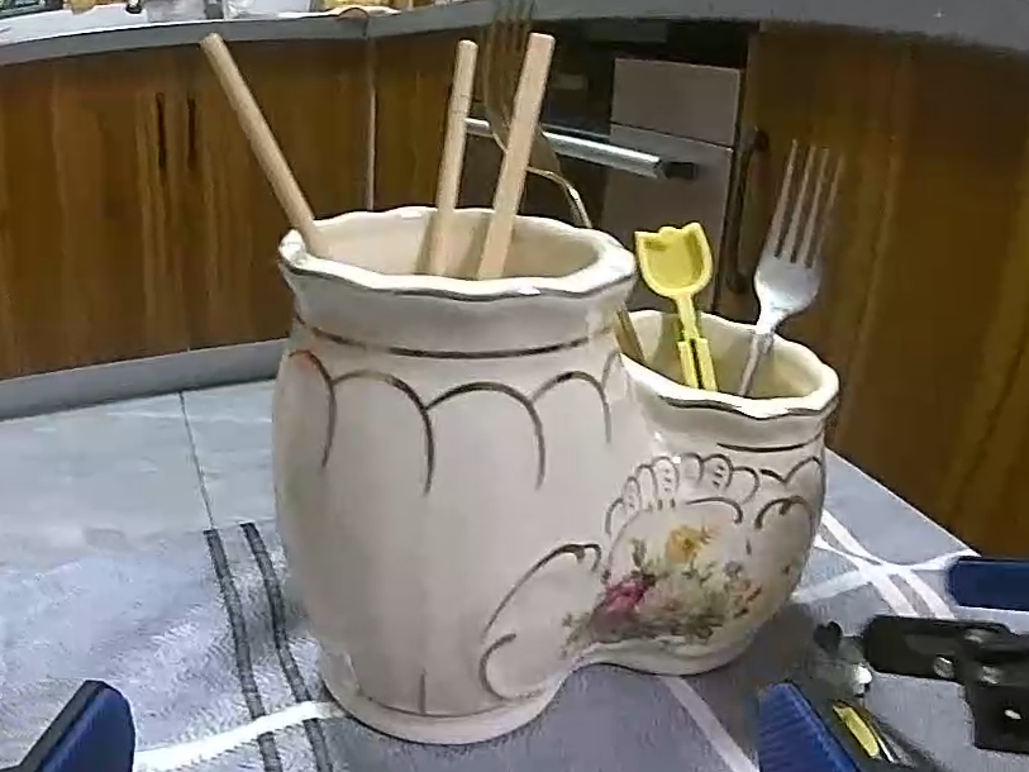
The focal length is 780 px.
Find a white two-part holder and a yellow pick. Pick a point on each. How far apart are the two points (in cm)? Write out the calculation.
White two-part holder: at (449, 470), depth ≈ 16.2 cm
Yellow pick: at (680, 287), depth ≈ 25.0 cm
Gap across the image ≈ 10.1 cm
Depth gap = 25.0 - 16.2 = 8.8 cm
Straight-line distance = √(gap across the image² + depth gap²) = √(10.1² + 8.8²) = 13.4 cm
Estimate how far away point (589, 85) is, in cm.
80.4
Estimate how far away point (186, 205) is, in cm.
143.9
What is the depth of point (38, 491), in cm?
126.9
